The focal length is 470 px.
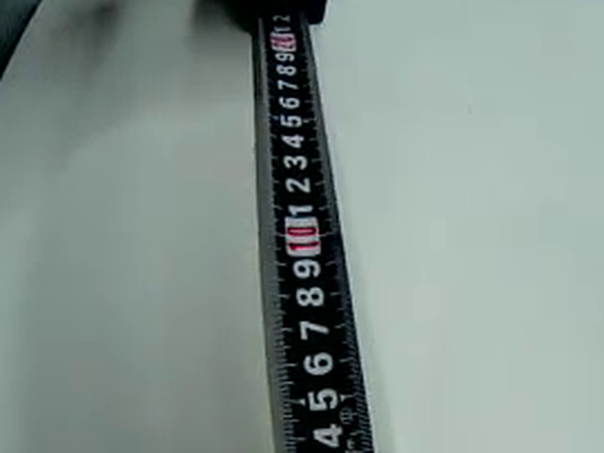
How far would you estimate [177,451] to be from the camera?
0.127 metres

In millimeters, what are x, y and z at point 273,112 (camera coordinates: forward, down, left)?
(163, -40, 10)

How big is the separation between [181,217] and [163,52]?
0.103m

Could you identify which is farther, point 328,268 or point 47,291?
point 47,291

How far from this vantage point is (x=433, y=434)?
122 mm

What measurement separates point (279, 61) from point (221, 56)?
0.148 feet

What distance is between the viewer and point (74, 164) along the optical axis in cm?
19.0

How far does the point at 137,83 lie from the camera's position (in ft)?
0.689

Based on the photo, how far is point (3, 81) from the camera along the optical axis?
0.238 meters

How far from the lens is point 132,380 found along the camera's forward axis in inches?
5.51

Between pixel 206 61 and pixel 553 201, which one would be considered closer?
pixel 553 201

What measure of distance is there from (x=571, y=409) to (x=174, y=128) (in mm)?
181

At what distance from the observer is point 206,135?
0.187 metres

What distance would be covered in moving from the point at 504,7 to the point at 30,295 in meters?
0.260

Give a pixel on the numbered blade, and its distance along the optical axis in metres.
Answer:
(306, 297), 0.129 metres

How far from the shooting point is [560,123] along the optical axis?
17.5 centimetres

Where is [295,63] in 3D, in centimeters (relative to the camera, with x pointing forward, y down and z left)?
(17.9, -6.5, 0.3)
